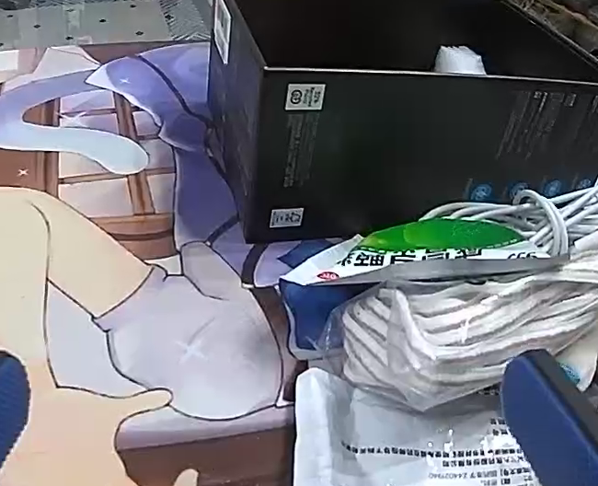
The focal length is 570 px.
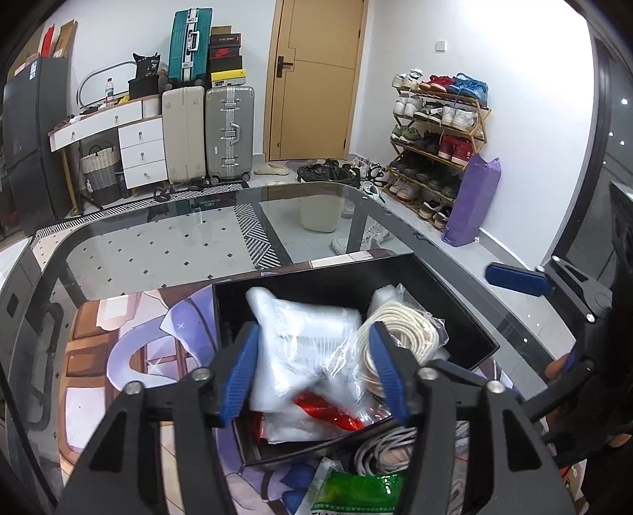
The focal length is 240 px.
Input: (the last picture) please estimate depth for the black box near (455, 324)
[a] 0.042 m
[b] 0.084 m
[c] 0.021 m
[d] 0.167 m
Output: [d] 0.167 m
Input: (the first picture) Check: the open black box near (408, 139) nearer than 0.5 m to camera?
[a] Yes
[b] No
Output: [a] Yes
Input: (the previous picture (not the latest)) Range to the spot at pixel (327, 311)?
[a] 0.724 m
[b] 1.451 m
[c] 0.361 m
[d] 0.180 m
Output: [d] 0.180 m
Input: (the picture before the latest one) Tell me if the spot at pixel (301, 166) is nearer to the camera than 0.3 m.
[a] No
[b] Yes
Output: [b] Yes
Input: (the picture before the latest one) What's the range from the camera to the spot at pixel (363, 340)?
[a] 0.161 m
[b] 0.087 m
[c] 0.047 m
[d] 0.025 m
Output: [a] 0.161 m
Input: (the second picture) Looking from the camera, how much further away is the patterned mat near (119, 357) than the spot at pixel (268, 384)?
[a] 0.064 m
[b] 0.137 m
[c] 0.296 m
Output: [a] 0.064 m
